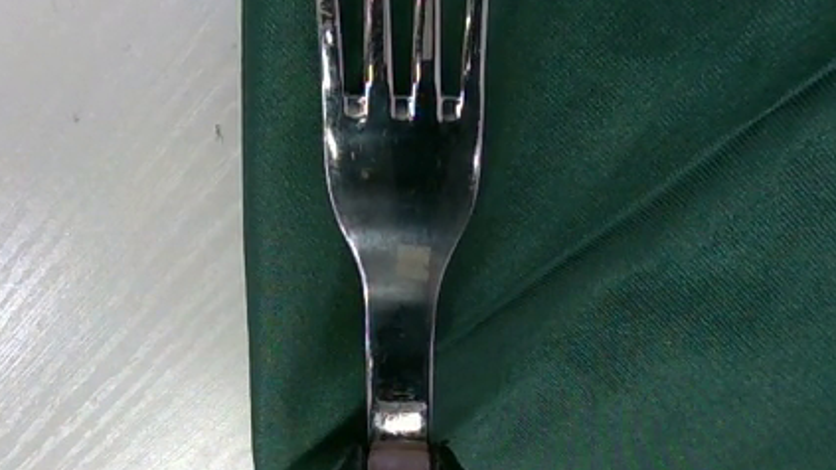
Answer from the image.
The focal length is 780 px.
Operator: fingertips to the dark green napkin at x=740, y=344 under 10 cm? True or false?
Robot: true
